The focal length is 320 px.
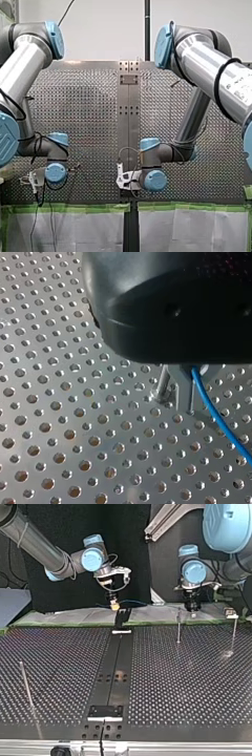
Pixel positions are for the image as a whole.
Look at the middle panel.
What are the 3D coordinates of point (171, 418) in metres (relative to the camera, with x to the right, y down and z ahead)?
(0.039, 0.035, 0.273)

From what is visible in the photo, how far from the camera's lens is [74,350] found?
30.5 centimetres

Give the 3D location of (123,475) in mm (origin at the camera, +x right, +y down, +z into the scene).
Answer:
(-2, 75, 246)

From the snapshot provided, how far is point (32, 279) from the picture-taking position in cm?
34.8

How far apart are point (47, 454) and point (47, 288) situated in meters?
0.179

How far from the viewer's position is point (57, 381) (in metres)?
0.286

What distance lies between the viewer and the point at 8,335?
0.309 metres

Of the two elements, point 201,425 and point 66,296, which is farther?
point 66,296

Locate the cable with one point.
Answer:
(234, 441)

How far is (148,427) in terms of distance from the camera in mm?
267

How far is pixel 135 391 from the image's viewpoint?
28.6cm

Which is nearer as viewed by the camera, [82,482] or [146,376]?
[82,482]

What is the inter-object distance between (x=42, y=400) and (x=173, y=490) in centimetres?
13.0

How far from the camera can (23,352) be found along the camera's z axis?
11.85 inches

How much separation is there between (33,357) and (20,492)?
0.394 ft

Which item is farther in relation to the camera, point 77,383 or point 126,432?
point 77,383

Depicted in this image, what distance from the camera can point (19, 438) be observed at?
0.849 feet

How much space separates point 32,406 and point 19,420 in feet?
0.047
